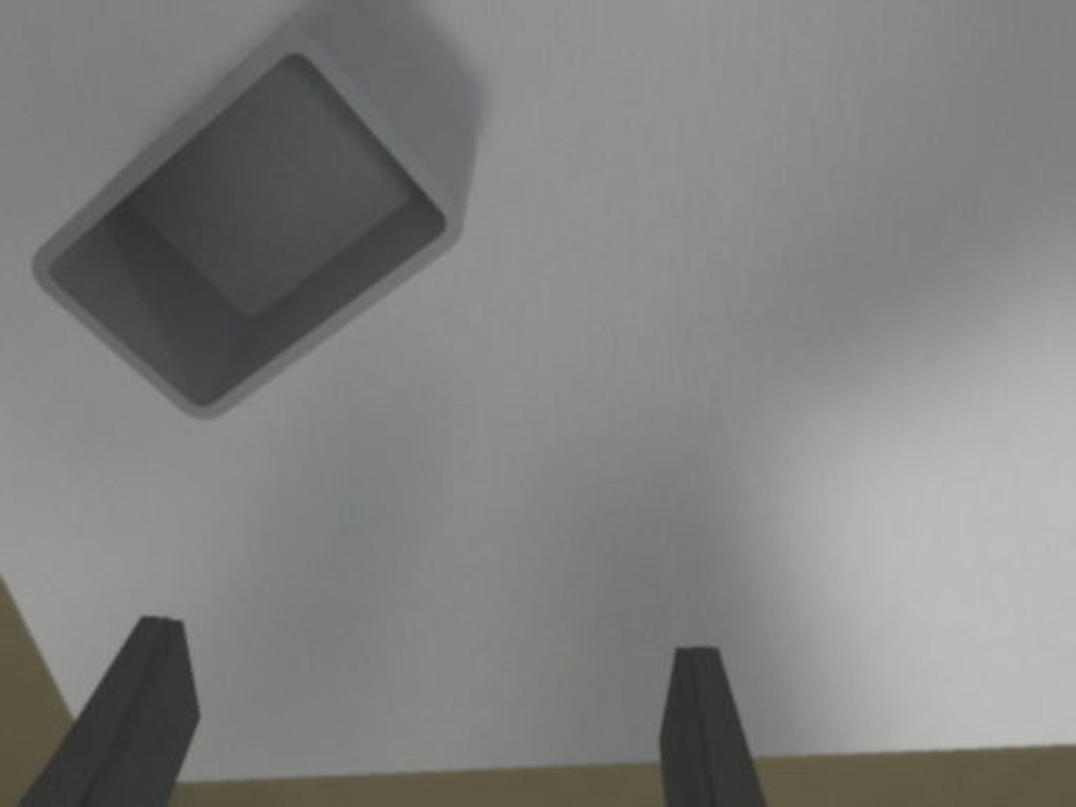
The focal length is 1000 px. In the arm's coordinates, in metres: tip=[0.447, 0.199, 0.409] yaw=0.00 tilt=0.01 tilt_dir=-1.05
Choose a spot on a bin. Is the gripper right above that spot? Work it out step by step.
Bin: pixel (267, 211)
Going straight down, the gripper lands at: (515, 40)
Offset right in the picture ≈ -0.111 m
Offset up in the picture ≈ -0.083 m
Picture right, in the arm's axes = (cos(yaw), sin(yaw)) = (cos(0.00), sin(0.00)) = (1.000, 0.000)
Picture up, in the arm's axes = (-sin(yaw), cos(yaw)) = (0.000, 1.000)
Move = offset right × picture right + offset up × picture up = -0.111 × (1.000, 0.000) + (-0.083) × (0.000, 1.000) = (-0.111, -0.083) m
Goal = tip + move = (0.447, 0.199) + (-0.111, -0.083) = (0.336, 0.116) m
Length of the move = √((-0.111)² + (-0.083)²) = 0.139 m
Lined up (within 0.02 m)? 0.139 ≥ 0.02, so no
